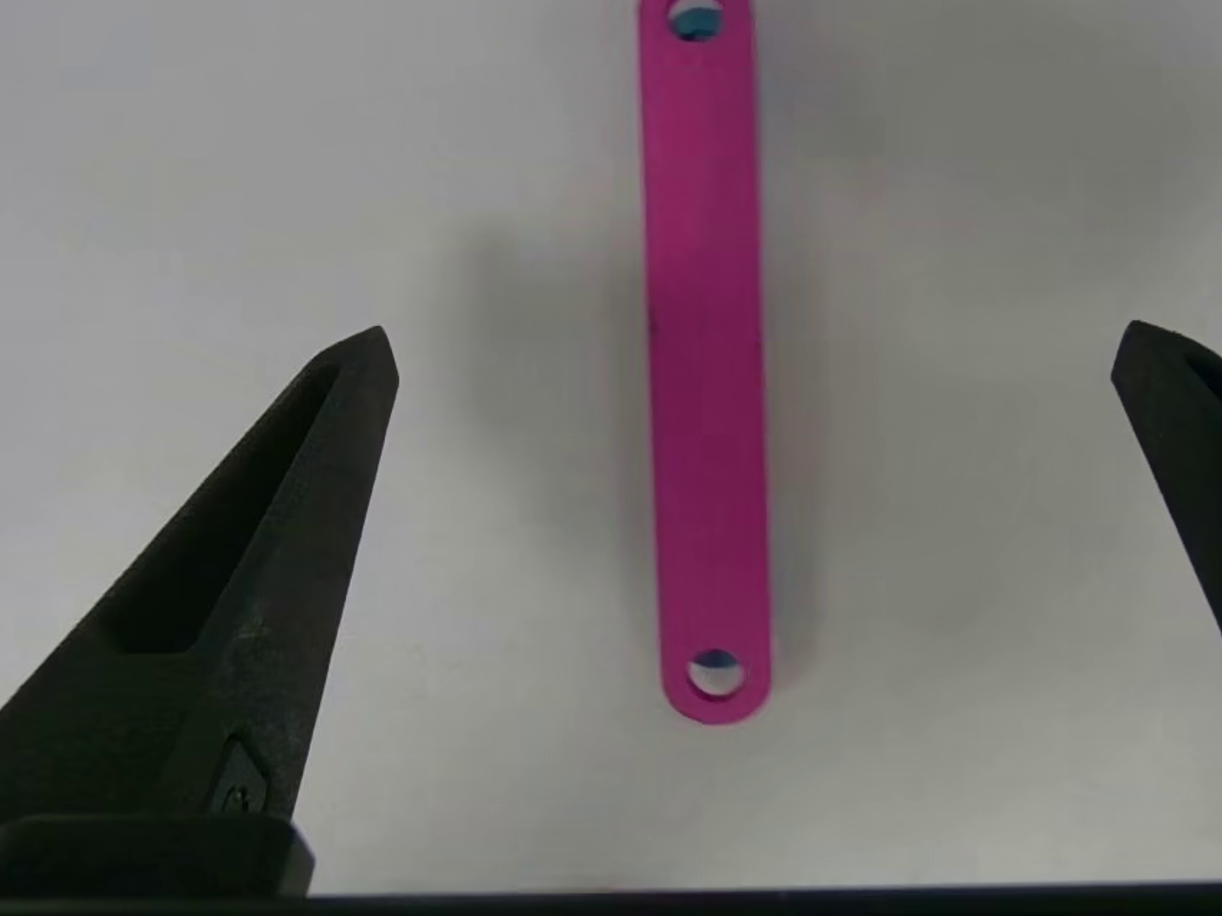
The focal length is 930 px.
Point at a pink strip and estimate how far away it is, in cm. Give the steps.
Position in the image: (692, 71)
Edge pixels: (649, 343), (760, 340)
Apparent size = √((760 - 649)² + (343 - 340)²) = 111 px
Actual size ≈ 1.9 cm
Depth = focal length × actual size / apparent size = 930 × 1.9 / 111 = 15.9 cm
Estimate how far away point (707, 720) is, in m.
0.165
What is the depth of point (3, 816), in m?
0.061
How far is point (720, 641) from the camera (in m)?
0.161
